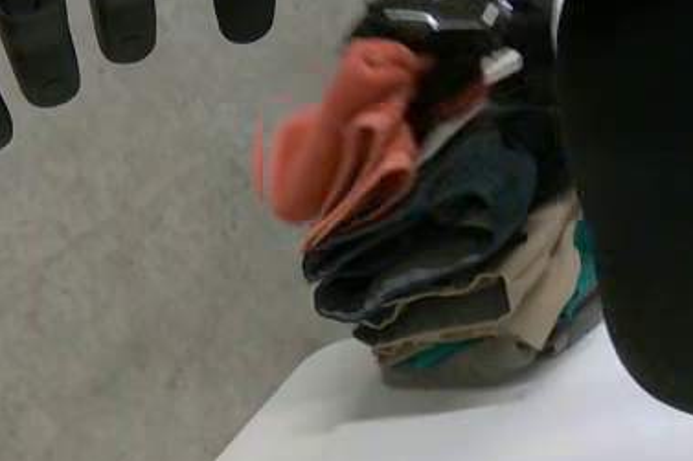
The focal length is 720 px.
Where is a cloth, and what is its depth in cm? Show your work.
Pixel: (465, 212)
Edges: (345, 320), (522, 152)
Apparent size = sqrt((522 - 345)**2 + (320 - 152)**2) = 244 px
Physical size ~ 19.9 cm
Depth = focal length * physical size / apparent size = 720 * 19.9 / 244 = 58.7 cm
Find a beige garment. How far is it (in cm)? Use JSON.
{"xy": [530, 322], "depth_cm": 58.4}
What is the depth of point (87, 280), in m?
0.794
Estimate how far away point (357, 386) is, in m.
0.813
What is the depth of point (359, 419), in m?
0.732
